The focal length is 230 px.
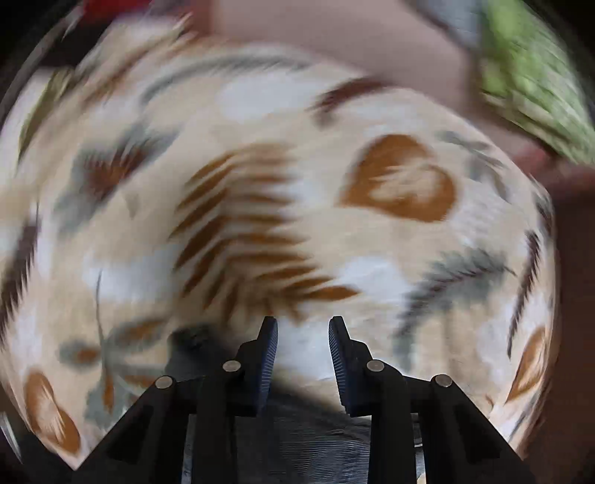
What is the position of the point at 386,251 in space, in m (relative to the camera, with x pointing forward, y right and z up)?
(0.195, 0.077, 0.009)

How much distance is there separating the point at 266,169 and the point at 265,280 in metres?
0.098

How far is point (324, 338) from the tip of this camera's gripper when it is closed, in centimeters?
4.9

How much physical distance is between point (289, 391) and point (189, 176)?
0.653ft

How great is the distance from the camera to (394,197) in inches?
8.16

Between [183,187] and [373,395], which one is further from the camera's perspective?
[183,187]

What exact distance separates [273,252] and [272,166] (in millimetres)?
80

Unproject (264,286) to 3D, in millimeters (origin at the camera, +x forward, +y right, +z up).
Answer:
(173, -28, -19)

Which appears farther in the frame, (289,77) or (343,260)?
(289,77)

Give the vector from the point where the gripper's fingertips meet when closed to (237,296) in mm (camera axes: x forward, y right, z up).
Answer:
(38, -49, 10)

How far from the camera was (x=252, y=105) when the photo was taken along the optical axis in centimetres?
20.2

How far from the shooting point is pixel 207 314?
0.161m

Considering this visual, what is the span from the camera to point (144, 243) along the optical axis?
16.1 centimetres

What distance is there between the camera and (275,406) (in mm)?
142

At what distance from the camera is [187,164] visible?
0.180 metres

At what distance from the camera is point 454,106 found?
253mm

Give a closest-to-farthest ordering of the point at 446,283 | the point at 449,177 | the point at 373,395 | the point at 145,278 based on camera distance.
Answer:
the point at 373,395 → the point at 145,278 → the point at 446,283 → the point at 449,177

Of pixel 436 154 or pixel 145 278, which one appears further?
pixel 436 154

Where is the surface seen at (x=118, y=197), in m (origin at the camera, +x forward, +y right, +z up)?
(0.161, -0.175, 0.061)

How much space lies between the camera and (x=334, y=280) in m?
0.182

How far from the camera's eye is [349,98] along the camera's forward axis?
228 millimetres

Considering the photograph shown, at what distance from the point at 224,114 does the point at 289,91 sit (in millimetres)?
82

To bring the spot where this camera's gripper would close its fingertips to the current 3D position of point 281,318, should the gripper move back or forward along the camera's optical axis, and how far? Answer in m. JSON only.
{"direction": "forward", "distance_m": 0.039}

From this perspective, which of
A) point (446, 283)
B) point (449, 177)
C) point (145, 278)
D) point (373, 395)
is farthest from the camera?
point (449, 177)

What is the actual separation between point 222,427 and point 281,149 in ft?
0.697

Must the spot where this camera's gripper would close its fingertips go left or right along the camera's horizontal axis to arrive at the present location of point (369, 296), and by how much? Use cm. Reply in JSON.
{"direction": "right", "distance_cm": 5.6}

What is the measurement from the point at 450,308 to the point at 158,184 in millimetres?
304
